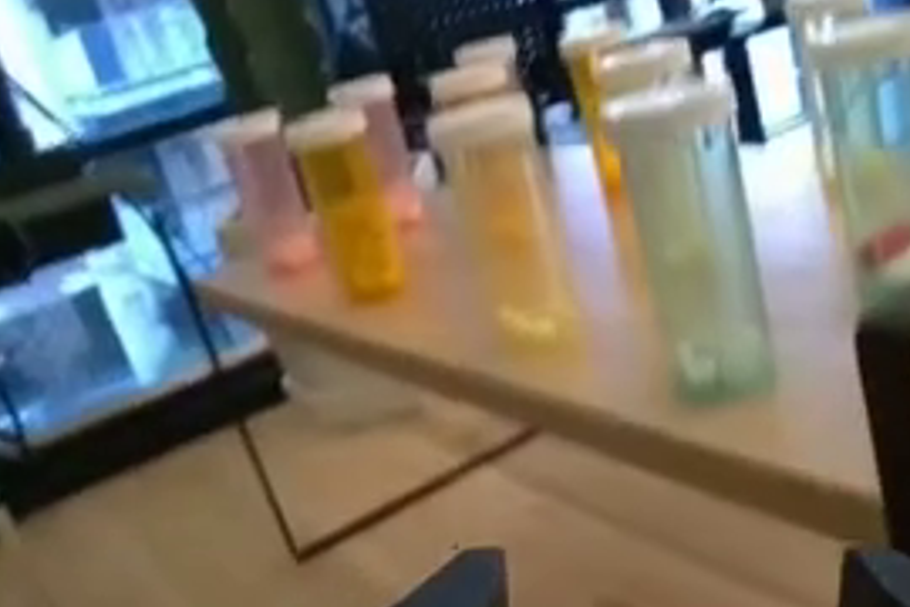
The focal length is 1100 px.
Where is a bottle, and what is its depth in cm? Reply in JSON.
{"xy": [675, 136], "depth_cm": 21.5}
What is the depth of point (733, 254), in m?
0.23
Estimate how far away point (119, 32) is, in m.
2.42
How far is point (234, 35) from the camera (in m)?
0.60
